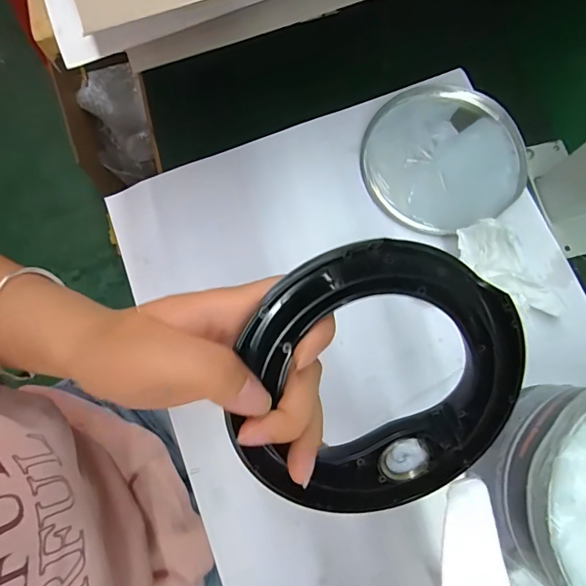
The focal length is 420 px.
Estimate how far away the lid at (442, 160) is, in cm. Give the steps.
Edges: (359, 162), (527, 162)
Real size ≈ 13.9 cm
Size in the image = 527 - 359 = 168 px
Distance = focal length × real size / size in the image = 420 × 13.9 / 168 = 34.8 cm
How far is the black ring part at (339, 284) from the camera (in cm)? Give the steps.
Edges: (234, 348), (525, 348)
Real size ≈ 12.9 cm
Size in the image = 525 - 234 = 291 px
Distance = focal length × real size / size in the image = 420 × 12.9 / 291 = 18.6 cm
